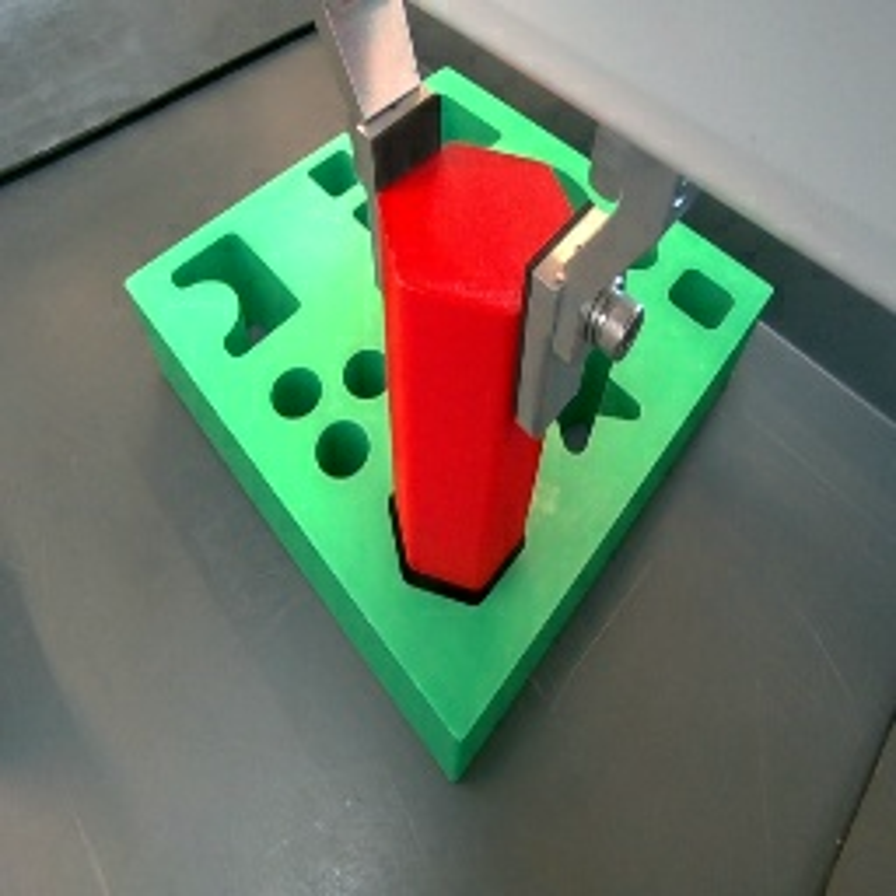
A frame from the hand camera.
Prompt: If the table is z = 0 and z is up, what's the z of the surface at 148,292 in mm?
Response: Its height is 47mm.

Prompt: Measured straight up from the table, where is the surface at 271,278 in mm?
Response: It's 43mm up.

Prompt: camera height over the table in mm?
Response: The camera is at 231mm.

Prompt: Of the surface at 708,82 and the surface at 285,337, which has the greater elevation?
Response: The surface at 708,82 is higher.

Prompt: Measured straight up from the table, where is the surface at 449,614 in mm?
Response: It's 49mm up.

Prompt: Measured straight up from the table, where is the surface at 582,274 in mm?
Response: It's 159mm up.

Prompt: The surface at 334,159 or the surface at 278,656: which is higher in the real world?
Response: The surface at 334,159 is higher.

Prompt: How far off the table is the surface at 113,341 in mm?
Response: Its height is 0mm.

